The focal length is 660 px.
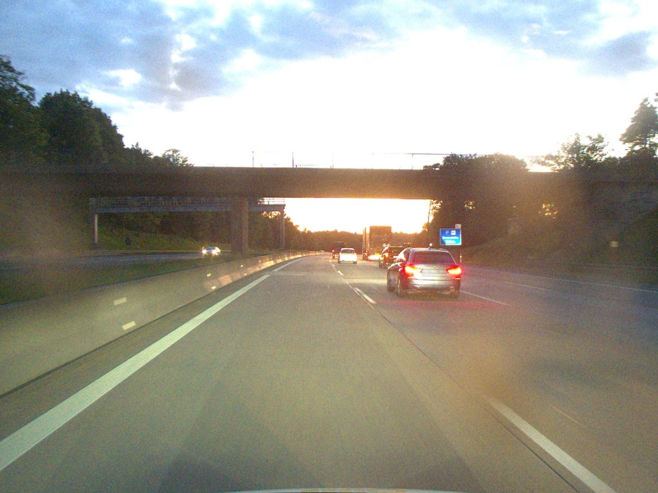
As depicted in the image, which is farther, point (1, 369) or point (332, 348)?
point (332, 348)

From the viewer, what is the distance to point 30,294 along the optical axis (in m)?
8.26

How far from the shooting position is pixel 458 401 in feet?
21.2

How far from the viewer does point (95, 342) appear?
9.49m

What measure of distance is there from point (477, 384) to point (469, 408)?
3.51 feet

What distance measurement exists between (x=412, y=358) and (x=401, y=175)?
36129 mm

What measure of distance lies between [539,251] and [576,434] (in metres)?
50.2

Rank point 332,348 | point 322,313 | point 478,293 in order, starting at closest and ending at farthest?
point 332,348 < point 322,313 < point 478,293

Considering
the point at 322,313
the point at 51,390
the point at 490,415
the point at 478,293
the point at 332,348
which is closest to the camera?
the point at 490,415

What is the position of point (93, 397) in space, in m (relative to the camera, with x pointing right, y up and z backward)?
(-2.29, -1.39, -6.41)

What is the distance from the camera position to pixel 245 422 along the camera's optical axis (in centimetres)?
581

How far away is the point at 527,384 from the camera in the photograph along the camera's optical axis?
7.39 meters

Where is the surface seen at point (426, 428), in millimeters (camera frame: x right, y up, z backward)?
(811, -1443, -5550)

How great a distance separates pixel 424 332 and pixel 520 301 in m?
7.87

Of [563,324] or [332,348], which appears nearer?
[332,348]

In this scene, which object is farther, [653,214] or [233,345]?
[653,214]

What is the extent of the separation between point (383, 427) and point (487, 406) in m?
1.34

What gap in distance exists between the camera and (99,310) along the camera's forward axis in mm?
10163

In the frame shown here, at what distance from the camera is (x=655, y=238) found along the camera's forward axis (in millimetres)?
39793

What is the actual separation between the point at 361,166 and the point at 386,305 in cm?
2791

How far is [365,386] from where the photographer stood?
7.07 m

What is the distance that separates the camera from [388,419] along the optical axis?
5.76 metres

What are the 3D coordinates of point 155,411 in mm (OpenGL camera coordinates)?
(-1567, -1415, -5969)
